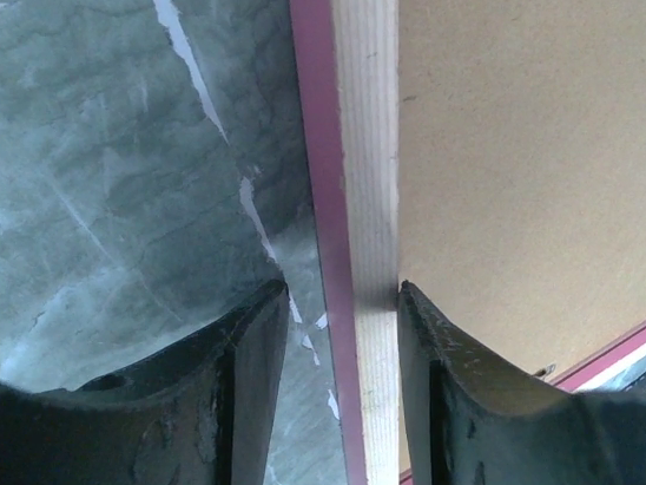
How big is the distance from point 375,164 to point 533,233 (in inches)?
3.92

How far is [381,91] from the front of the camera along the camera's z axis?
114 millimetres

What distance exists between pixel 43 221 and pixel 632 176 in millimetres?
216

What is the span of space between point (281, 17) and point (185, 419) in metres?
0.084

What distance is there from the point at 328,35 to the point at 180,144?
4.0cm

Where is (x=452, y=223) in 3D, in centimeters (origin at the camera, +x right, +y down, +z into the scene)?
(4.3, -0.6, 16.7)

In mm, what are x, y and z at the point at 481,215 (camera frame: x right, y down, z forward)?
(55, -9, 172)

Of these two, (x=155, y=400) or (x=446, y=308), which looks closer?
(x=155, y=400)

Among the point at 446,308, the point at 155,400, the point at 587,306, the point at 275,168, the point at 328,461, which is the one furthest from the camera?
the point at 587,306

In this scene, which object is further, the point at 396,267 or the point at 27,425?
the point at 396,267

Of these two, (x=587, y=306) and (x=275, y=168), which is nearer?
(x=275, y=168)

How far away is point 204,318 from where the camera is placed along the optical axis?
14.7 centimetres

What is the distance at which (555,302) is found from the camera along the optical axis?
235 mm

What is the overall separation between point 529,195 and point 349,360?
0.286 feet

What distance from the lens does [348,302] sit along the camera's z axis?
151mm

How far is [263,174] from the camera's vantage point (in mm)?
130

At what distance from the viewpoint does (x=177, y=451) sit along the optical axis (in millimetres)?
65

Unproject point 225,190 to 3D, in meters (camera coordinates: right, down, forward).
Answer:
(-0.024, -0.013, 0.127)

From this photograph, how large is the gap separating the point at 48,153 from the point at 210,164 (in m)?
0.033

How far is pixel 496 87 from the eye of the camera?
5.64 inches

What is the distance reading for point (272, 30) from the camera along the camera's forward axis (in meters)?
0.111

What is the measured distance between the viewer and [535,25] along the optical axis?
137 mm

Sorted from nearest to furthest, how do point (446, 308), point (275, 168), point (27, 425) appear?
point (27, 425), point (275, 168), point (446, 308)
